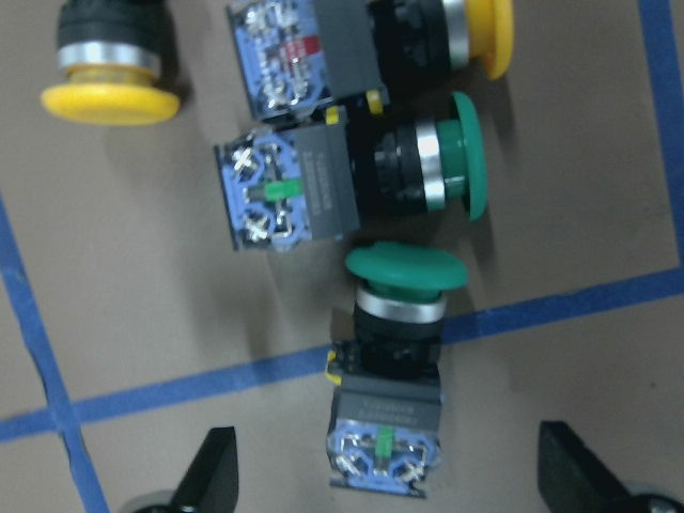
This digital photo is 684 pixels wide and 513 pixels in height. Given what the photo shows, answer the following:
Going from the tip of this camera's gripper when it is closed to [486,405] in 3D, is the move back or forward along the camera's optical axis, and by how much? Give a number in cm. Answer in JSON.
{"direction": "forward", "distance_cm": 2.5}

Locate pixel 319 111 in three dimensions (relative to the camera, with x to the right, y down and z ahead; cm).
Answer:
(-0.8, -4.4, 15.0)

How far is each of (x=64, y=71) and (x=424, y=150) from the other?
10.9 centimetres

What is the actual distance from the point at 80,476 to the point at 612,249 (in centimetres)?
22.1

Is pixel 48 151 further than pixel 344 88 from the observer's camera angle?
Yes

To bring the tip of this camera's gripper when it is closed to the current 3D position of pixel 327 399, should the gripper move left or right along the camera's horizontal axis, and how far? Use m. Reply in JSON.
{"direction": "left", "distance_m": 0.019}

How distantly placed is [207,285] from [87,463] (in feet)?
0.29

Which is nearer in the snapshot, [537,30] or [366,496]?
[537,30]

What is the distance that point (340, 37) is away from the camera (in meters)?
0.14

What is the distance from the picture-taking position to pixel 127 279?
0.603 ft

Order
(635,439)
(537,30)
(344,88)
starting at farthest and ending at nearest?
(635,439) → (537,30) → (344,88)

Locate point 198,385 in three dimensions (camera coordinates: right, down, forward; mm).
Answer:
(-56, 48, 189)

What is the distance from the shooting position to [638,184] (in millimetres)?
169

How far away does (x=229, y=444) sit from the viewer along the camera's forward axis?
13.8cm

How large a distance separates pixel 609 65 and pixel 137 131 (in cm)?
16.3

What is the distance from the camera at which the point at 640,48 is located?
162 mm

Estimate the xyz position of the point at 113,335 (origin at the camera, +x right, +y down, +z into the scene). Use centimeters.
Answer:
(-8.8, 2.9, 18.8)

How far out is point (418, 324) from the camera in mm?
154

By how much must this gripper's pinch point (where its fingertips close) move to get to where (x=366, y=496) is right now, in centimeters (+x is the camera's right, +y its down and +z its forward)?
(-0.4, 3.6, 3.4)

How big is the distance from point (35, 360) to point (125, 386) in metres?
0.04

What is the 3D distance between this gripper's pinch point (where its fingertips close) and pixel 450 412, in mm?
38

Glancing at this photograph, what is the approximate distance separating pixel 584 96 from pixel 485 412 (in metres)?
0.12

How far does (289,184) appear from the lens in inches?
5.84

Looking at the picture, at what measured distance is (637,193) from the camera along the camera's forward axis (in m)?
0.17

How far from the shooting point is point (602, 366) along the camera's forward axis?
0.18 metres

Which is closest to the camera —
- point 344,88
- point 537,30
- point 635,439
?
point 344,88

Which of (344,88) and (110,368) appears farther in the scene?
(110,368)
